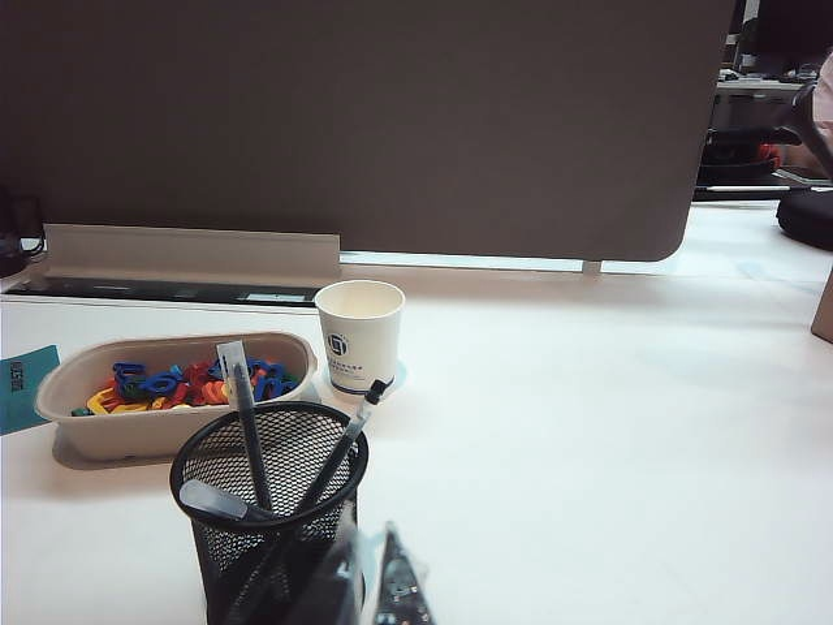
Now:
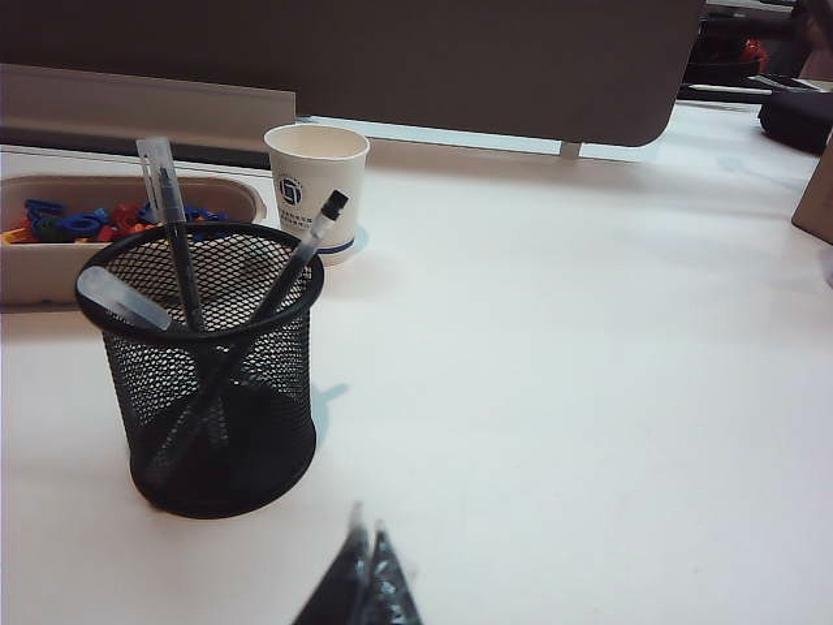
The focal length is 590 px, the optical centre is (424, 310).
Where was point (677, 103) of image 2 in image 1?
[697, 207]
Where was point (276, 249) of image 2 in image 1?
[328, 423]
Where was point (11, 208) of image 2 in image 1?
[101, 370]
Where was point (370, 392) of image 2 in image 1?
[411, 536]
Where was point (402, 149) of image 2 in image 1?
[436, 276]
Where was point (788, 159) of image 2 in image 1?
[807, 260]
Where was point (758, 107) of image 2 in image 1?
[776, 204]
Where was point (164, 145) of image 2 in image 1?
[239, 345]
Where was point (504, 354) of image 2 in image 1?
[534, 491]
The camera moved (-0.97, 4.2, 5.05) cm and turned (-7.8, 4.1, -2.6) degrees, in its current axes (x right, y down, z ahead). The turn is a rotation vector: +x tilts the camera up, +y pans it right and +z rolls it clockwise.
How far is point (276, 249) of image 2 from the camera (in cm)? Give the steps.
Same point in image 1: (328, 423)
Lens distortion: small
Without the rotation = (328, 423) rotated by (7.8, -4.1, 2.6) degrees = (283, 337)
Shift in y = 337 − 249 = 88 px
Pixels from centre = 337 − 310 = 27 px
Depth = (focal length × move down − pixels from centre × move ahead) / shift = (590 × 4.2 − 27 × 5.05) / 88 = (2478 − 136.35) / 88 = 2341.65 / 88 = 26.6 cm
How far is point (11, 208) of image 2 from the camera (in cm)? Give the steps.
Same point in image 1: (101, 370)
Lens distortion: small
Without the rotation = (101, 370) rotated by (7.8, -4.1, 2.6) degrees = (44, 274)
Shift in y = 274 − 208 = 66 px
Pixels from centre = 274 − 310 = -36 px
Depth = (focal length × move down − pixels from centre × move ahead) / shift = (590 × 4.2 − (-36) × 5.05) / 66 = (2478 − (-181.8)) / 66 = 2659.8 / 66 = 40.3 cm
